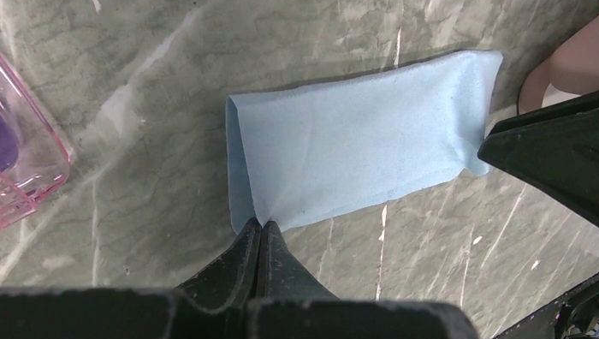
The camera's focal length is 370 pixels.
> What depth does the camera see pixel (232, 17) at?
approx. 120 millimeters
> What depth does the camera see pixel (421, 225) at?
approx. 216 millimeters
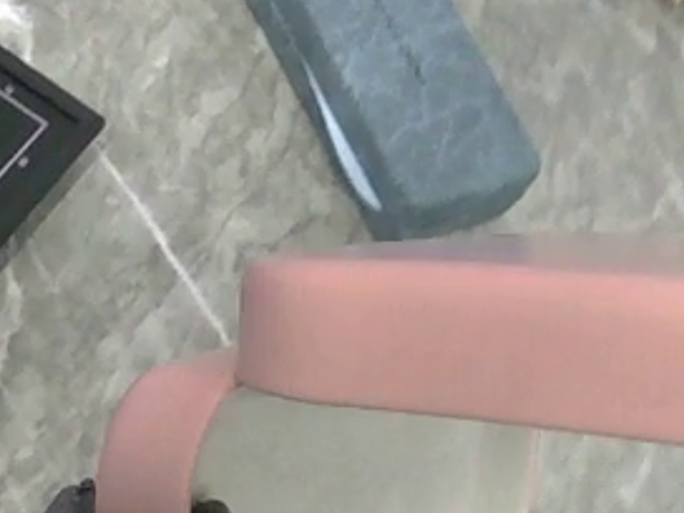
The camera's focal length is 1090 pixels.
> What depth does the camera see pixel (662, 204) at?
approx. 505 millimeters
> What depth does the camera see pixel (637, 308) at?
approx. 99 millimeters
